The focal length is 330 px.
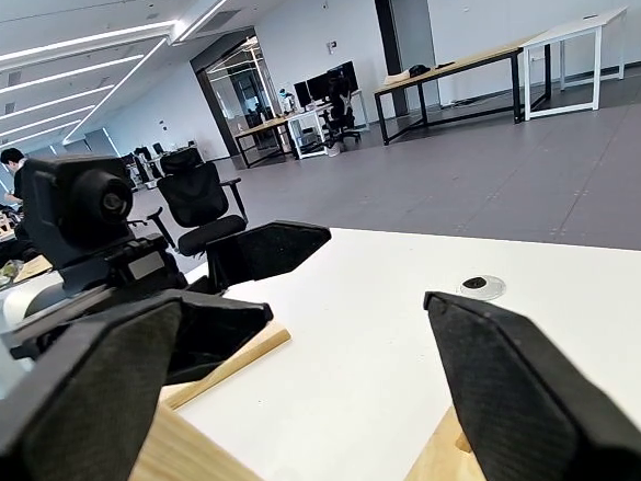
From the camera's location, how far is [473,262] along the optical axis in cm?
43.0

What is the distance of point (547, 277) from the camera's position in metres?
0.366

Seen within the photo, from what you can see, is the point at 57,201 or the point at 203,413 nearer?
the point at 57,201

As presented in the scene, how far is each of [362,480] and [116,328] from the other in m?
0.265

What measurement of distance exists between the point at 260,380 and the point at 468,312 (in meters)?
0.364

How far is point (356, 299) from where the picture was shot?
1.494 feet

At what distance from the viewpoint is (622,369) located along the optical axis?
0.258 meters

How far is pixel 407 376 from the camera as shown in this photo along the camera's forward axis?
321mm

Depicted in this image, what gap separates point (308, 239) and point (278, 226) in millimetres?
18

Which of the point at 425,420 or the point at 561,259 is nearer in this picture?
the point at 425,420

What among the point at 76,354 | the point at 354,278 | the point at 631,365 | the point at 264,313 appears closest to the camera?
the point at 76,354

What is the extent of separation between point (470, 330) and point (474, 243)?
16.87 inches

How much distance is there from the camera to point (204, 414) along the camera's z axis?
37.3cm

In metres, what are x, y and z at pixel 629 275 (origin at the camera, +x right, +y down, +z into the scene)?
(0.304, 0.035, 0.331)

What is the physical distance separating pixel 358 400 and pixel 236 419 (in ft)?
0.465

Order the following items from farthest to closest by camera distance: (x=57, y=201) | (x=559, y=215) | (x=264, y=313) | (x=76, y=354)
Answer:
(x=559, y=215) → (x=57, y=201) → (x=264, y=313) → (x=76, y=354)

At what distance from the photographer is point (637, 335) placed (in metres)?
0.277

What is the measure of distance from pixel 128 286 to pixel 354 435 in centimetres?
23.2

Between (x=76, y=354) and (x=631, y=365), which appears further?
(x=631, y=365)

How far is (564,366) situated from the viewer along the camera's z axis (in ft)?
0.189

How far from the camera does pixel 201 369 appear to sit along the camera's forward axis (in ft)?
0.351

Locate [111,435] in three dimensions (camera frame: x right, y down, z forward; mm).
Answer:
(-41, 39, 62)

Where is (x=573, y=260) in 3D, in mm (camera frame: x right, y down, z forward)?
(280, 23, 374)
